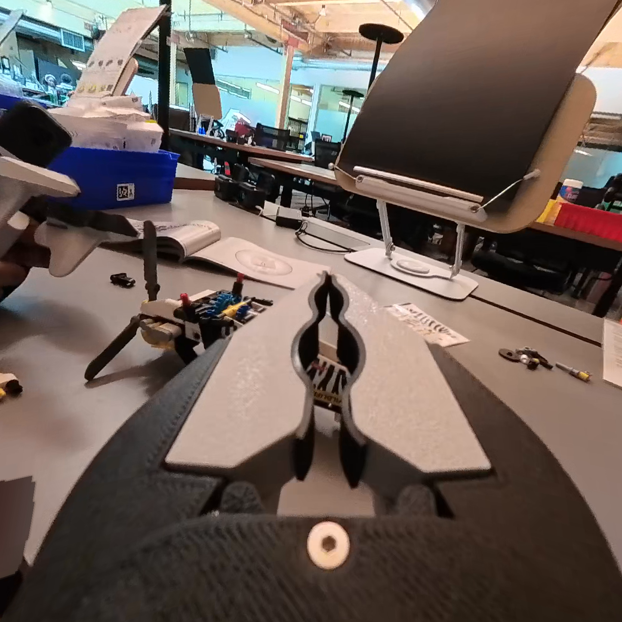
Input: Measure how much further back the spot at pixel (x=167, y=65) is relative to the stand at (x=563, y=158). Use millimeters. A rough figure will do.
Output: Depth difference is 1126 mm.
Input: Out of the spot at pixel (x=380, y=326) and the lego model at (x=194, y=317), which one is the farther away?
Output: The farther one is the lego model at (x=194, y=317).
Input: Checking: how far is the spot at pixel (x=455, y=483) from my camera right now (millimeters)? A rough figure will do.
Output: About 61 mm.
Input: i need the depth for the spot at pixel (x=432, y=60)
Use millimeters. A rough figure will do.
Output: 552 mm from the camera.
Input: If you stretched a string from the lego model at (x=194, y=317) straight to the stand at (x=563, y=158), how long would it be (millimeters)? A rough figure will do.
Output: About 495 mm apart.
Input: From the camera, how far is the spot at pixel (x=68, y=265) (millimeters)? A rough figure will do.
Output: 286 mm, roughly.
